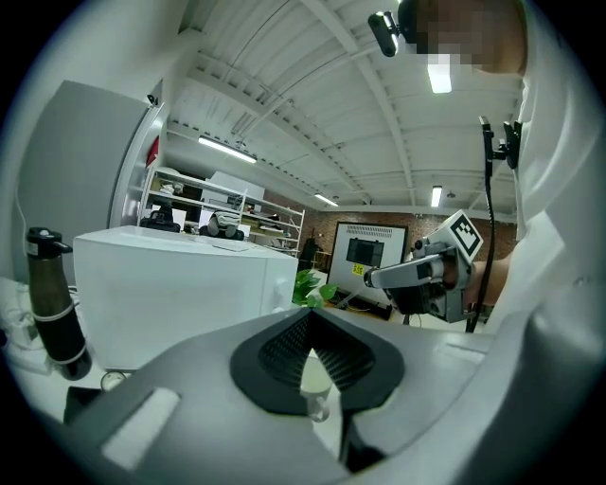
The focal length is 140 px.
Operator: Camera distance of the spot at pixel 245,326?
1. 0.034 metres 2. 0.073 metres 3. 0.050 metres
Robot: 2
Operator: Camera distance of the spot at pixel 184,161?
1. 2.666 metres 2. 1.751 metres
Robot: 1
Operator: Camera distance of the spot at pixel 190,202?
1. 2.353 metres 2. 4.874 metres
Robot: 1
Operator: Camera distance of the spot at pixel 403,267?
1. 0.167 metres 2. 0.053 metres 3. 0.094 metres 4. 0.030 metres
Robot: 1
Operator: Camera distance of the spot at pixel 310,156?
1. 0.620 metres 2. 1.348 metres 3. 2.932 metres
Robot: 3
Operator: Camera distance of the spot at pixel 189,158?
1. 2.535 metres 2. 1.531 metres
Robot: 1
